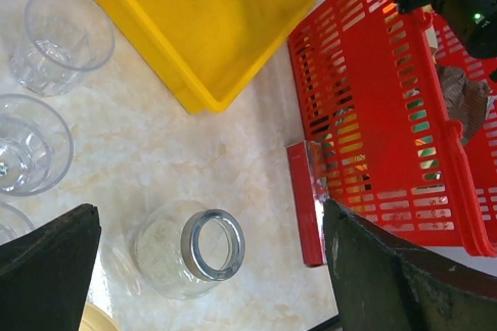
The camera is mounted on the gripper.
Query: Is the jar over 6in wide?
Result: No.
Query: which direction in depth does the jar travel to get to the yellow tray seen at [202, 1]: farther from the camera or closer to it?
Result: farther
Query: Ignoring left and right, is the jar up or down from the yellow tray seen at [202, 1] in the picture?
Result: down
